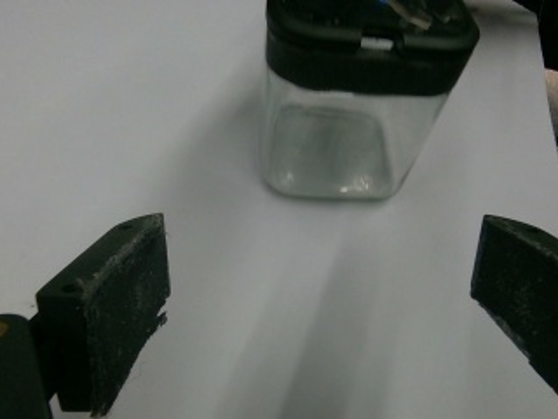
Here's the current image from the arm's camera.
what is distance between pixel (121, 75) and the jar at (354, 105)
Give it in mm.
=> 170 mm
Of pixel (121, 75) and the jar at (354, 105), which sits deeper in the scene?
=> pixel (121, 75)
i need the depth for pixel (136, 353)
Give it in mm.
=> 80 mm
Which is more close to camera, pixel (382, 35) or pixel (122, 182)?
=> pixel (382, 35)
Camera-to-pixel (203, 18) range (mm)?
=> 289 mm
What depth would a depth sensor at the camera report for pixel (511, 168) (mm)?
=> 215 mm
